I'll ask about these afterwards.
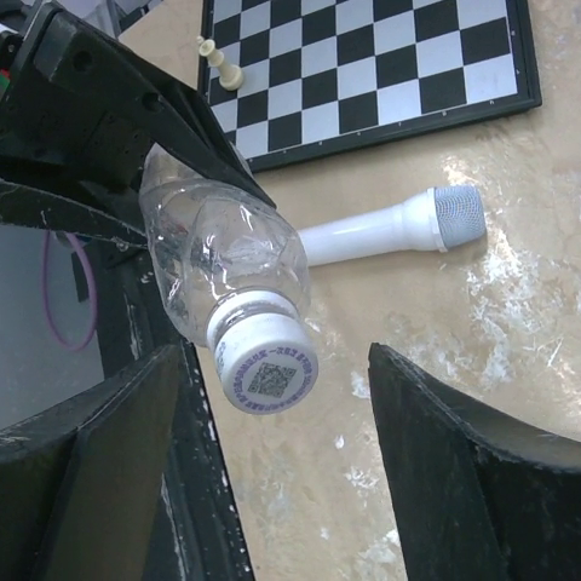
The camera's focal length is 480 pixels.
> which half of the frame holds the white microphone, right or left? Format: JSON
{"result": "right"}
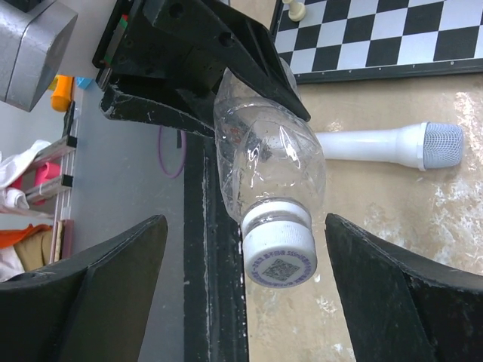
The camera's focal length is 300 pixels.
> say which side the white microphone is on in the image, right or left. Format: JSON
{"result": "right"}
